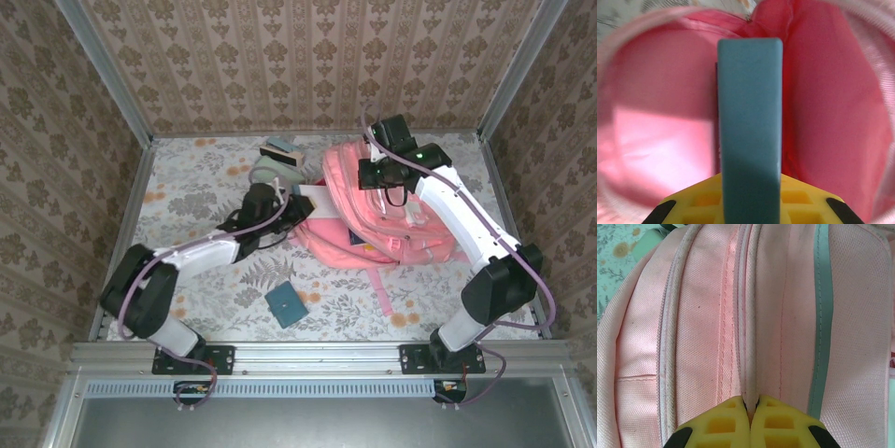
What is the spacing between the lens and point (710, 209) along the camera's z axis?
5.8cm

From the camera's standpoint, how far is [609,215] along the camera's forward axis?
6.54 inches

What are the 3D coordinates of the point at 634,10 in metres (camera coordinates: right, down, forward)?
(-0.132, -0.118, 0.209)

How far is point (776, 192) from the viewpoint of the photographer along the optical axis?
52 mm

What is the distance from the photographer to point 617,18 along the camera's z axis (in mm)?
192

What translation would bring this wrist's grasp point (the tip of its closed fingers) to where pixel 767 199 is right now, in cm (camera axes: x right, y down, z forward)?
(0.4, -0.9, -4.2)

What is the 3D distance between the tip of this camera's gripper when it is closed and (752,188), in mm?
44

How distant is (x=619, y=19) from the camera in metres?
0.194

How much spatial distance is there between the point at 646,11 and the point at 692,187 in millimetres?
238

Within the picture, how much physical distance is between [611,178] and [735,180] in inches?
7.00

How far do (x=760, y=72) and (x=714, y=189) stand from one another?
50 millimetres

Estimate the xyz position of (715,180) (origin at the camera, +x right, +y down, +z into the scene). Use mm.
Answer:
(-14, 29, 79)

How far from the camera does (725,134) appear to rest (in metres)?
0.050

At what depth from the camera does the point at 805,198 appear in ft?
0.219

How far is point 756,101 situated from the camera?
0.050 meters

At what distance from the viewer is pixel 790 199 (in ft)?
0.231

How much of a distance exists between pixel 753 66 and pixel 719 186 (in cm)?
5.0

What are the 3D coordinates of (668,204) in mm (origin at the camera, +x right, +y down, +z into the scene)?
(-27, 31, 61)

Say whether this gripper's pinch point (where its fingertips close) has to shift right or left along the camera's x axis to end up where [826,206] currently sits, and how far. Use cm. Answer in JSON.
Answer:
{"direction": "right", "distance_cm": 2.4}
